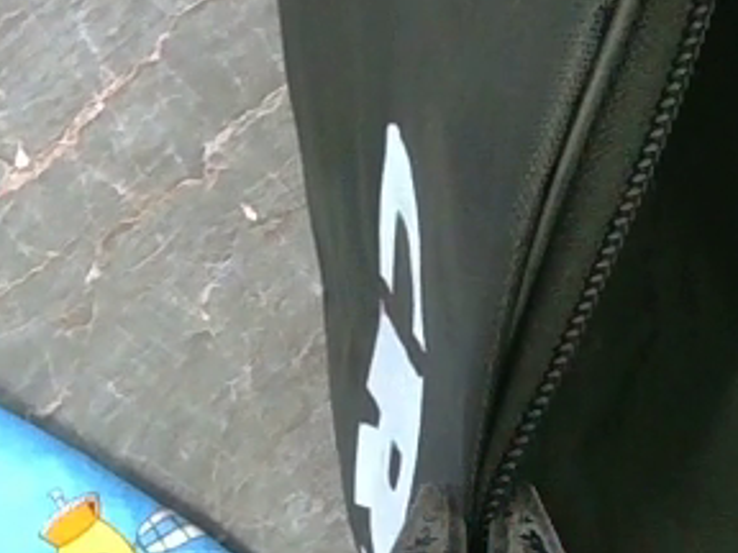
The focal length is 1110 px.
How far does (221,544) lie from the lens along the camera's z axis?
319mm

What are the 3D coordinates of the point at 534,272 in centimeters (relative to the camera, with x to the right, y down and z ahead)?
(1.8, 0.0, 12.0)

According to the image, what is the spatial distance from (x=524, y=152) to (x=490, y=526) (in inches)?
1.66

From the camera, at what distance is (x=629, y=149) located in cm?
11.5

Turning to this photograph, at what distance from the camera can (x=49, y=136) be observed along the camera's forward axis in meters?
0.361

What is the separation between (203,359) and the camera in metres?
0.334

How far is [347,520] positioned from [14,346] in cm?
12.0

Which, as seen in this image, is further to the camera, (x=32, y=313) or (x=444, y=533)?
(x=32, y=313)

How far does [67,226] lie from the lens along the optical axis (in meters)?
0.355

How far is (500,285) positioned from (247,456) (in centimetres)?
21.3

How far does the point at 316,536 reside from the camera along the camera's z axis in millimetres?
314

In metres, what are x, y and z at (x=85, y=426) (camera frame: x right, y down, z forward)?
(-0.084, 0.046, 0.342)

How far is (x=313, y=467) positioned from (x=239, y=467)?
0.076ft

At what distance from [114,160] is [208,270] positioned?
0.156 feet

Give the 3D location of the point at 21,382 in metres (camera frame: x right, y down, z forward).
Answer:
(-0.105, 0.033, 0.351)

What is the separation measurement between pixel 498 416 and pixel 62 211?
258mm

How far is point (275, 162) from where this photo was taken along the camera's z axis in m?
0.336

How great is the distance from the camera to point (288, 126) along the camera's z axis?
33.7cm

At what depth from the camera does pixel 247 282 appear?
33.3cm
